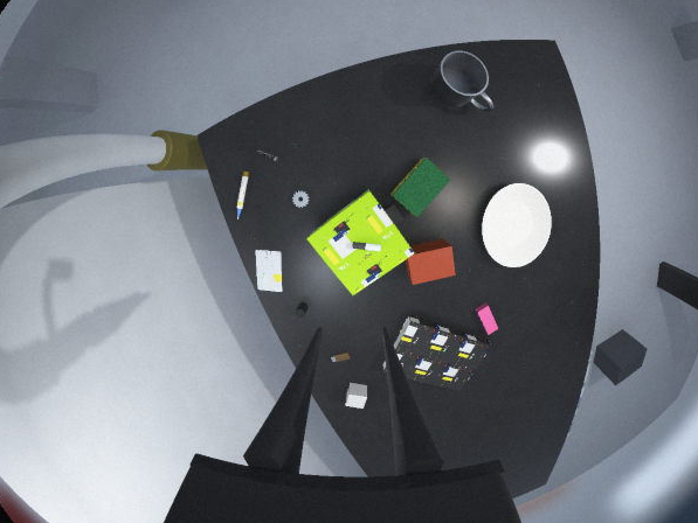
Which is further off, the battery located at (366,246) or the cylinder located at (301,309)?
The cylinder
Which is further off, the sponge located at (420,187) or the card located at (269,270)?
The card
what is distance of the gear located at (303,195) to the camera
~469 millimeters
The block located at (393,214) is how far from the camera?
~461 millimeters
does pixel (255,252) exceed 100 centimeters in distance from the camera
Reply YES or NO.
NO
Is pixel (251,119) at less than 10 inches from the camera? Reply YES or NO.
NO
